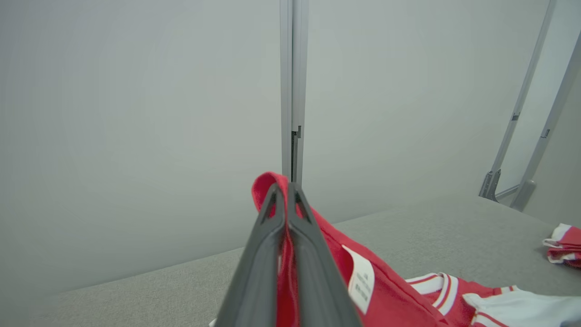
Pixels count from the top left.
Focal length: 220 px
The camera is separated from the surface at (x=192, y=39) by 439 mm.
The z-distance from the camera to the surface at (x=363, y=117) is 660 mm.
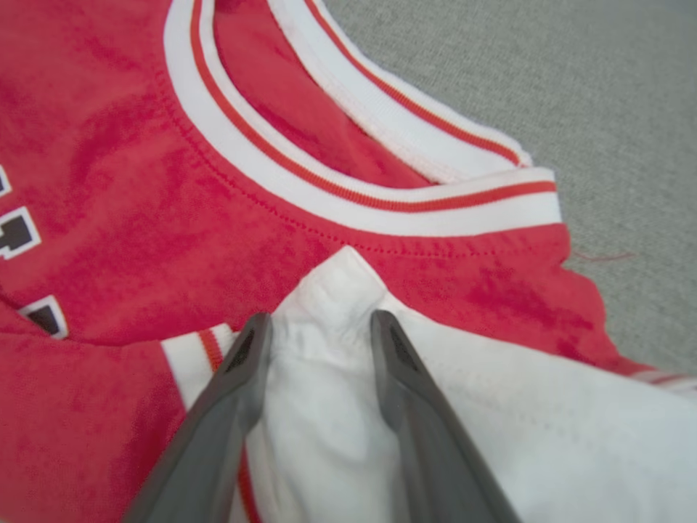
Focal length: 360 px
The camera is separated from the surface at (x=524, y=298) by 105 mm.
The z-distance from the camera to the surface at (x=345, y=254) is 99 mm.
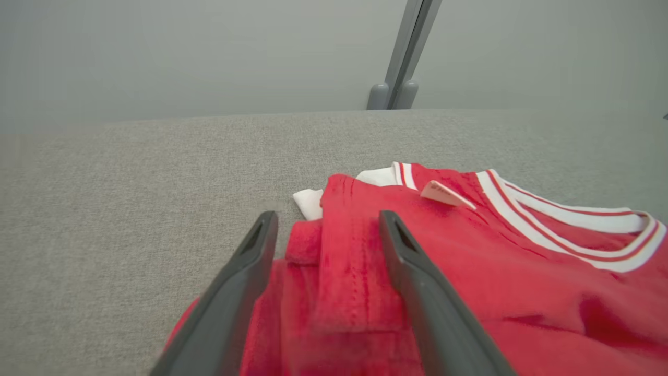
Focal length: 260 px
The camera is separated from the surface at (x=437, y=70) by 544 mm.
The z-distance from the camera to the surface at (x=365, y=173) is 206 mm.
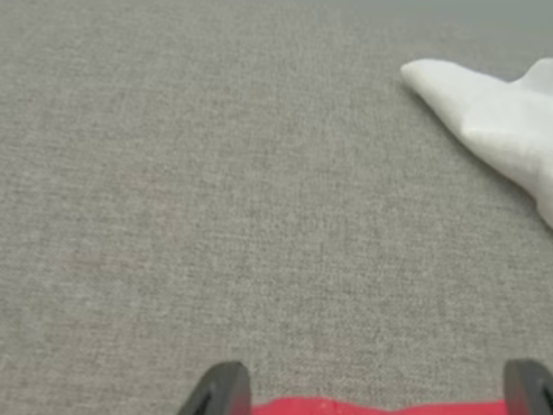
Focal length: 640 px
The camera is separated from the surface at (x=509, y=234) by 180 mm.
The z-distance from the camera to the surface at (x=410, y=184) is 196 mm.
